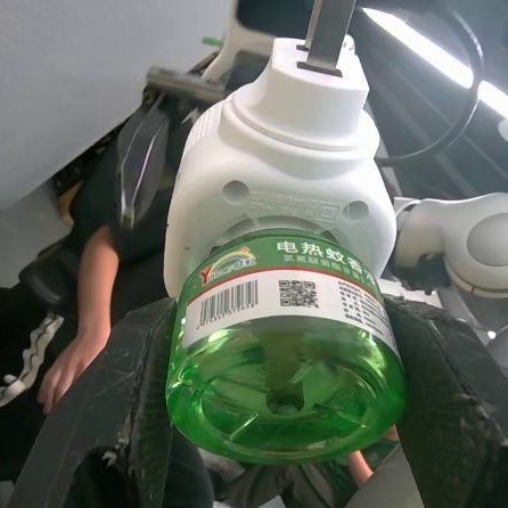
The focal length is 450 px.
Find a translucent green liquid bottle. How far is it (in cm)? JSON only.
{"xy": [287, 370], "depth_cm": 7.6}
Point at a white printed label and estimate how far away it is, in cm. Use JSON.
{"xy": [277, 293], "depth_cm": 7.2}
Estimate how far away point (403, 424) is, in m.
0.083
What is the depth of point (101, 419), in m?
0.062
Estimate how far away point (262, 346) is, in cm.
7.2
